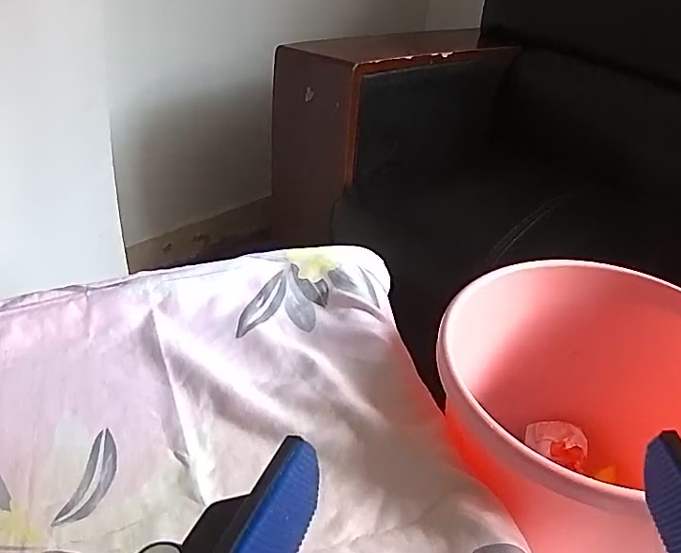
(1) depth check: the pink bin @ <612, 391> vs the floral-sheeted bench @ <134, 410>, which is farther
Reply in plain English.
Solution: the pink bin
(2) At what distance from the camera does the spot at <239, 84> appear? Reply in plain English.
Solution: 49.9 in, roughly.
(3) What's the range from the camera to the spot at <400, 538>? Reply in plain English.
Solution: Somewhere near 9.8 in.
